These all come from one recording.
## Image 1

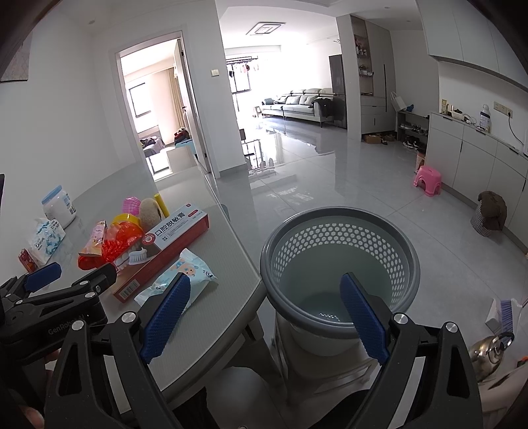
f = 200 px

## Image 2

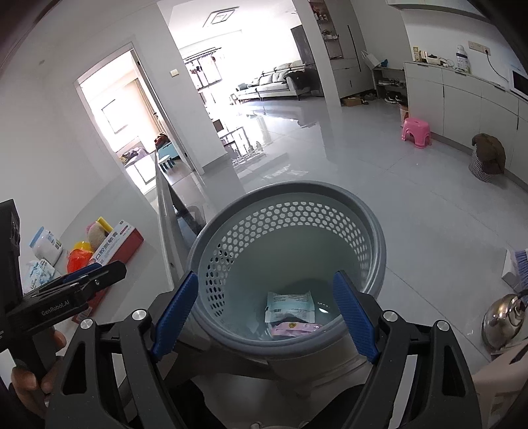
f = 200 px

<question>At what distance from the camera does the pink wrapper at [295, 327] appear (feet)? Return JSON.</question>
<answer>{"answer_ft": 1.2}</answer>
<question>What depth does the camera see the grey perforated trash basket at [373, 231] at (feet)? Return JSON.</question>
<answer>{"answer_ft": 0.7}</answer>
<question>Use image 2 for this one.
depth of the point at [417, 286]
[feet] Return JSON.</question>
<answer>{"answer_ft": 2.4}</answer>
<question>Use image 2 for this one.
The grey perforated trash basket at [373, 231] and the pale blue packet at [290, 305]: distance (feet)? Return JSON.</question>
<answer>{"answer_ft": 0.9}</answer>
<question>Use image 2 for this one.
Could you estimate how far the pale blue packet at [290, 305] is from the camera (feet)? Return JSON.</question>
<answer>{"answer_ft": 1.4}</answer>
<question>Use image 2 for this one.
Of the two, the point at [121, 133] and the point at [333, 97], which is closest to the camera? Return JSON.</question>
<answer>{"answer": "point at [333, 97]"}</answer>
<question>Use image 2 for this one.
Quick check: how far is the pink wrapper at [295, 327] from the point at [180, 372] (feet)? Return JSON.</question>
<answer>{"answer_ft": 0.8}</answer>
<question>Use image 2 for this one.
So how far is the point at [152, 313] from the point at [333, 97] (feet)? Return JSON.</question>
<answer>{"answer_ft": 12.2}</answer>
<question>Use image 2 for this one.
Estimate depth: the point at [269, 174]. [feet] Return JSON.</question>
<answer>{"answer_ft": 6.2}</answer>
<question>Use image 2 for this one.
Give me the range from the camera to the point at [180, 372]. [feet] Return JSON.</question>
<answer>{"answer_ft": 0.8}</answer>
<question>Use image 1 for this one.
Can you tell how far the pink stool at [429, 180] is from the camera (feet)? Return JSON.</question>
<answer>{"answer_ft": 5.0}</answer>
